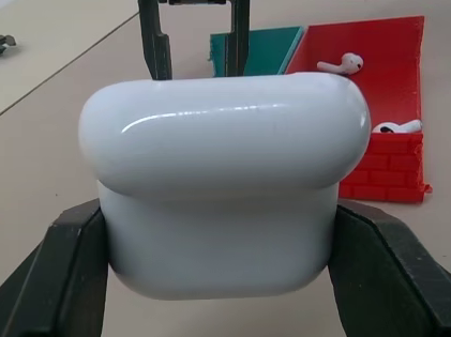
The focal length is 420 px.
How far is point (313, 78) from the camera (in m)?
0.072
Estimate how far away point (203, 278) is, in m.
0.089
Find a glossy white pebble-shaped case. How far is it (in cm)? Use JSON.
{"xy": [220, 171], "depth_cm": 7.0}
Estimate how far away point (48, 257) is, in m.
0.072
